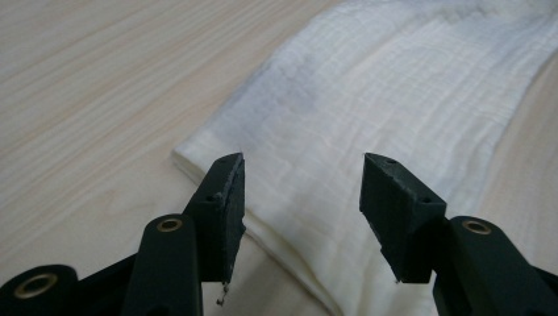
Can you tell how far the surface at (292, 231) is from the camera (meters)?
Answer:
0.143 meters.
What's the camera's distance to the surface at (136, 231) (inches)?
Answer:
5.5 inches.
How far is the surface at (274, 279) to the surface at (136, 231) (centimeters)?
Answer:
7.1 centimeters.
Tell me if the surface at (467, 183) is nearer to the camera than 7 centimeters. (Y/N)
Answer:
N.
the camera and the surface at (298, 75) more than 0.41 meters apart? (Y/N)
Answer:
N.
